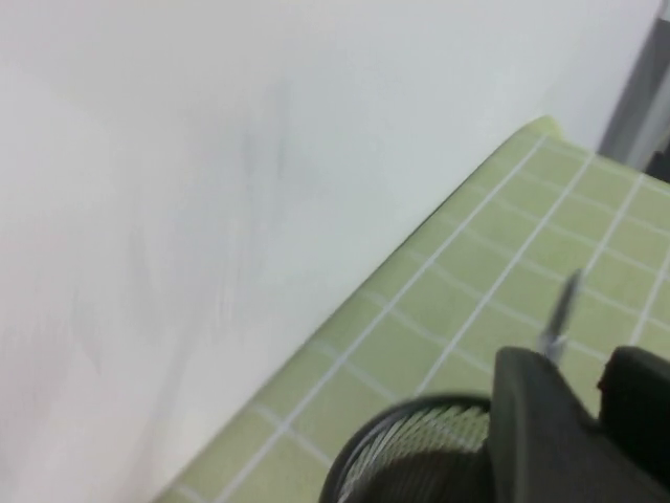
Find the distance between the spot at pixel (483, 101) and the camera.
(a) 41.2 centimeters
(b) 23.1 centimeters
a
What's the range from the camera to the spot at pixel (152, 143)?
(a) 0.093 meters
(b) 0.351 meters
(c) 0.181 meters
c
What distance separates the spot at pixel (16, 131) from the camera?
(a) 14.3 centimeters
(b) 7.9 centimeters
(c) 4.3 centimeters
a
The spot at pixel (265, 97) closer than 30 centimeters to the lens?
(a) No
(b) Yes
b
